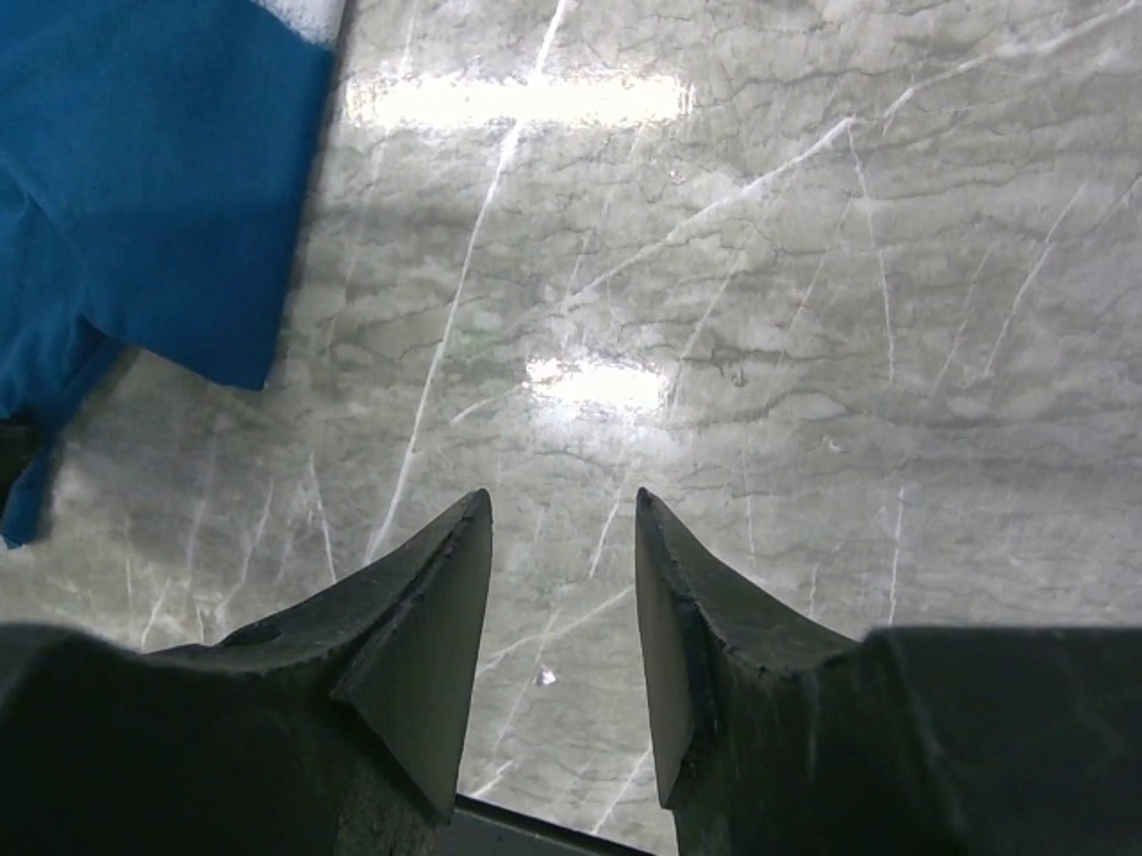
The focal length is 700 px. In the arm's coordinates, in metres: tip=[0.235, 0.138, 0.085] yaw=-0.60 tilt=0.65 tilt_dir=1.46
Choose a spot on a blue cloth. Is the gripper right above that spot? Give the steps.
Blue cloth: at (161, 123)
Spot straight below the gripper: (653, 415)
Offset right in the picture ≈ -0.172 m
Offset up in the picture ≈ 0.090 m
Picture right, in the arm's axes = (cos(yaw), sin(yaw)) = (cos(-0.60), sin(-0.60)) = (0.825, -0.565)
Picture up, in the arm's axes = (-sin(yaw), cos(yaw)) = (0.565, 0.825)
Move = offset right × picture right + offset up × picture up = -0.172 × (0.825, -0.565) + 0.090 × (0.565, 0.825) = (-0.091, 0.171) m
Goal = tip + move = (0.235, 0.138) + (-0.091, 0.171) = (0.144, 0.309) m
Length of the move = √((-0.091)² + 0.171²) = 0.194 m
Lined up (within 0.02 m)? 0.194 ≥ 0.02, so no
